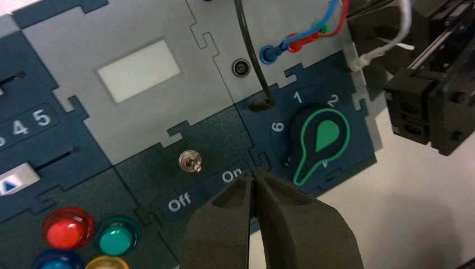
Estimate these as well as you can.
[INFO] object width the top switch (inches): 0.7
[INFO] distance from camera to the green-marked knob (inches): 7.2
[INFO] Euclidean the green-marked knob near (x=319, y=140)–the top switch near (x=190, y=161) (inches): 3.9
[INFO] the top switch distance to camera (inches): 7.3
